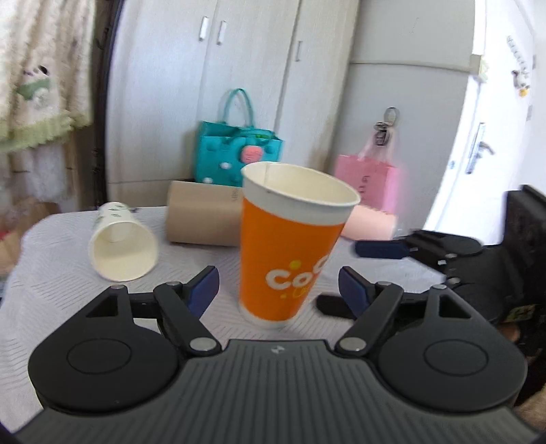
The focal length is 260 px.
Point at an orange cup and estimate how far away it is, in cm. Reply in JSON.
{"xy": [296, 210], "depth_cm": 15.7}
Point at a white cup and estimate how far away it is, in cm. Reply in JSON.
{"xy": [124, 250], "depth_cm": 25.3}
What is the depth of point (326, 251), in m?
0.182
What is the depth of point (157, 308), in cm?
8.7
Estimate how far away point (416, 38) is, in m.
0.735
